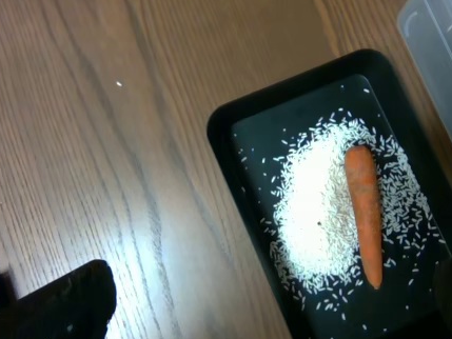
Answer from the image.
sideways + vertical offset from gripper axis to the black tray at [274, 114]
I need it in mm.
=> 1 mm right, 44 mm down
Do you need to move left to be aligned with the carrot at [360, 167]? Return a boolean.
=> False
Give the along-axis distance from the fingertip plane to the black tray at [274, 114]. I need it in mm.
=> Approximately 266 mm
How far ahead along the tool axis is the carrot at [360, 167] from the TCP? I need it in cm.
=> Approximately 21.7 cm
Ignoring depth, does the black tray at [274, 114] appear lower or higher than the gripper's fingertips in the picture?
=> Higher
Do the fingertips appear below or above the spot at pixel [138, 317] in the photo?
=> Above
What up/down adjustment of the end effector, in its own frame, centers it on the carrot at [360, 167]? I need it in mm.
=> 81 mm down
